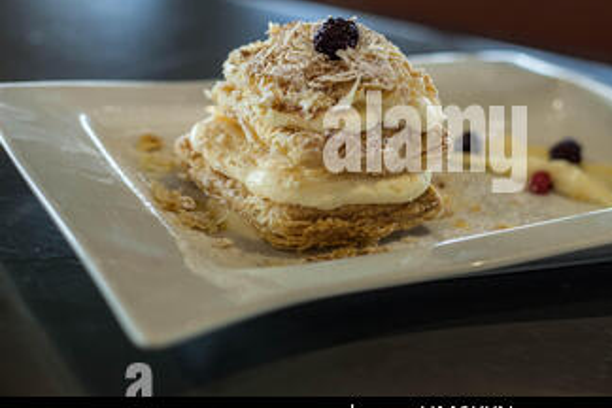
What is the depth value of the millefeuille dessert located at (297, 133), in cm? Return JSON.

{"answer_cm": 48.5}

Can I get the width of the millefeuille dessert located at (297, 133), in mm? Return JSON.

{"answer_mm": 82}

